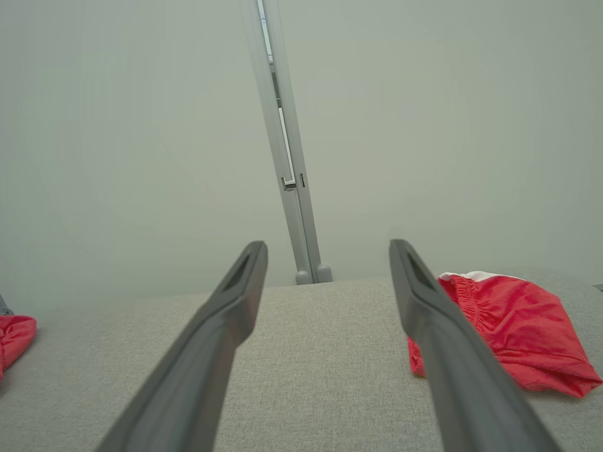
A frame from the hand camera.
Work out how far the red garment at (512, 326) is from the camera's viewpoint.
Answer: 27.7 cm
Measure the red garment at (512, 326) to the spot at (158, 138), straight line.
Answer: 76.4 cm
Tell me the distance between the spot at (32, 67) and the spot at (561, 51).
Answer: 116.0 cm
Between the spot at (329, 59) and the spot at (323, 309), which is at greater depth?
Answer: The spot at (329, 59)
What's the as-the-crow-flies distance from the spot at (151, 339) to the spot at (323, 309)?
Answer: 23.9 cm
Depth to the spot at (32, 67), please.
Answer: 71.1 cm
